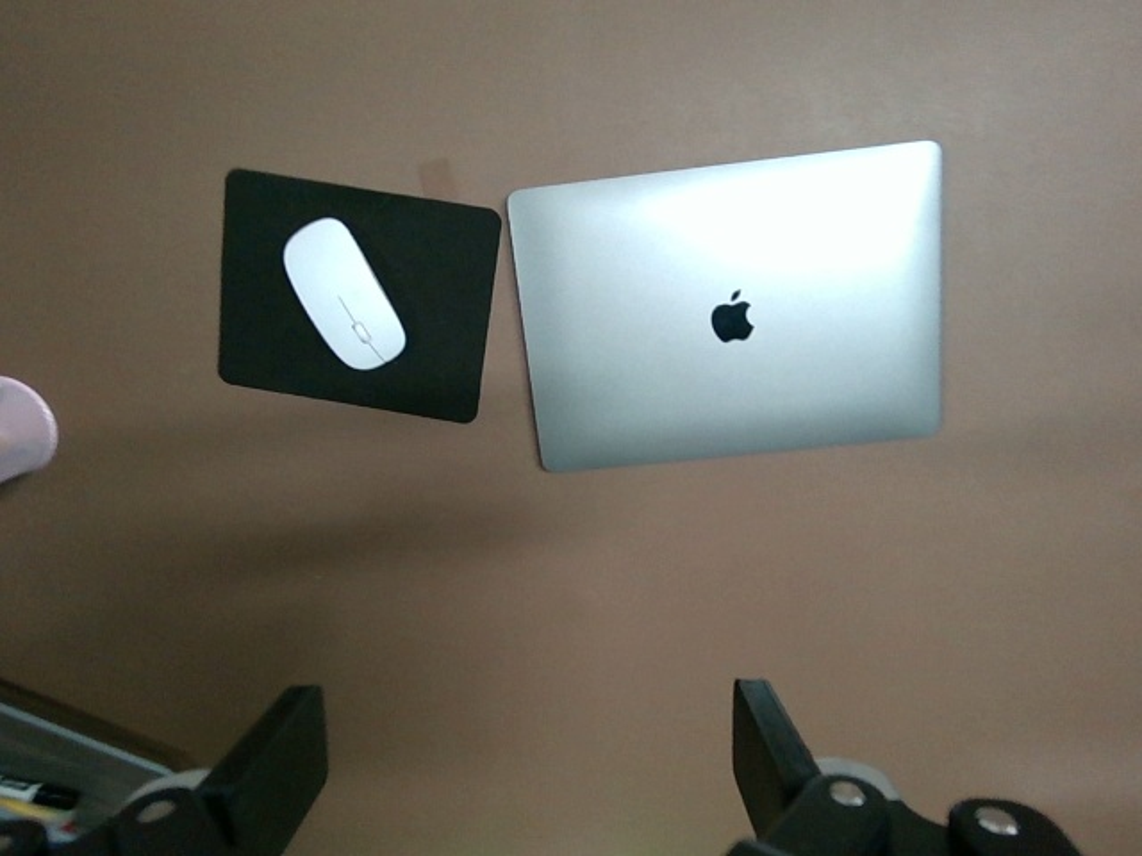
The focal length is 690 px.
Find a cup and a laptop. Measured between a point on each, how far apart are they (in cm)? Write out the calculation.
Cup: pixel (29, 436), depth ≈ 52.9 cm
Laptop: pixel (723, 311), depth ≈ 50.4 cm
Offset in the image plane ≈ 53.8 cm
Depth offset = 52.9 − 50.4 = 2.5 cm
Total distance = √(offset in the image plane² + depth offset²) = √(53.8² + 2.5²) = 53.9 cm
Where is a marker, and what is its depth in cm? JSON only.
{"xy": [41, 794], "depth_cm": 57.5}
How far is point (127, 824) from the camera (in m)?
0.100
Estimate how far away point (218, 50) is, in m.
0.483
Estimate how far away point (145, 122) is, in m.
0.496
